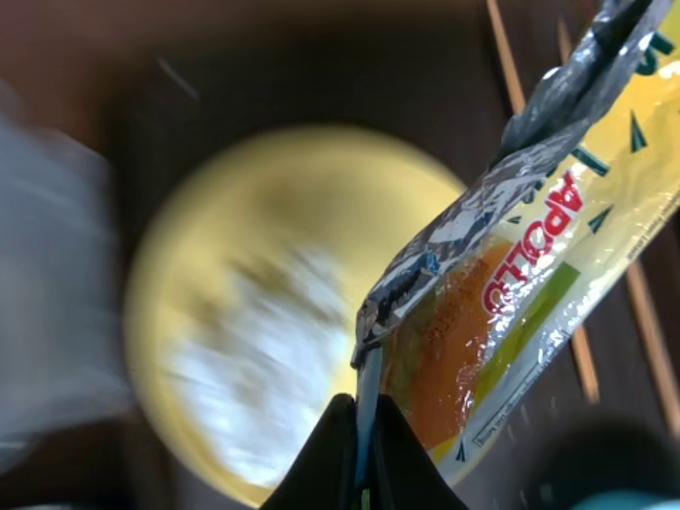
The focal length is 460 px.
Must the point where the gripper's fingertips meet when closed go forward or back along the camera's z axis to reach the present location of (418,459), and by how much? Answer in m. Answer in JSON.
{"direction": "back", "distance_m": 0.031}

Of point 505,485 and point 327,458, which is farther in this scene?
point 505,485

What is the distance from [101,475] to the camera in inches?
8.64

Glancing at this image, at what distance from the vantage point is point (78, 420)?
0.222 meters

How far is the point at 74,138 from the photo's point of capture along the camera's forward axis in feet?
0.789

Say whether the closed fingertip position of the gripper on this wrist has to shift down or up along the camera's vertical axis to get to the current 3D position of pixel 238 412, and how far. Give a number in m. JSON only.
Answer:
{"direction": "down", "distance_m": 0.044}

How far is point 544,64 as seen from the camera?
0.880 ft

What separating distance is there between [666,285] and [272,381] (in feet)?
0.739

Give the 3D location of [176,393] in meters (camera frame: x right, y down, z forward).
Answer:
(-0.079, 0.066, 0.224)

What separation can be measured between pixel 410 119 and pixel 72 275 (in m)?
0.193

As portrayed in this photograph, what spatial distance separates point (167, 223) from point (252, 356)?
0.267 ft

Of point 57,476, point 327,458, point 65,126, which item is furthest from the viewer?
point 65,126

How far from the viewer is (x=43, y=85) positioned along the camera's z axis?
9.70 inches

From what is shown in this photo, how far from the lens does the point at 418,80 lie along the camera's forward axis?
262 millimetres

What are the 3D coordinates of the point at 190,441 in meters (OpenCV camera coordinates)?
(-0.071, 0.088, 0.220)

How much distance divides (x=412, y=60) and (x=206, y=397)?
0.215 m

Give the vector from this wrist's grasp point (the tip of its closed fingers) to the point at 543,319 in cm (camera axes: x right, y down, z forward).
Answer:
(4.2, -2.0, 0.4)

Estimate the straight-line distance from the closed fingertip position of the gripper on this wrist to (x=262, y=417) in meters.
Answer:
0.147

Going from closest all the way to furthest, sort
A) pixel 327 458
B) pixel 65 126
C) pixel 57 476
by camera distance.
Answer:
1. pixel 327 458
2. pixel 57 476
3. pixel 65 126

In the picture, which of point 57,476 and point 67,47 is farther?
point 67,47

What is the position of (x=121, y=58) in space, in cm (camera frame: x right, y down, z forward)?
(-11.7, -10.5, 24.9)

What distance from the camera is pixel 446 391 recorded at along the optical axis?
0.331 feet

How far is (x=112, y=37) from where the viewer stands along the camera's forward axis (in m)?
0.252

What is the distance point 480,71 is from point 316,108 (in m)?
0.099

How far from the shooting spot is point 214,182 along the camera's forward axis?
245mm

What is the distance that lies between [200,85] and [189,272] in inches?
4.06
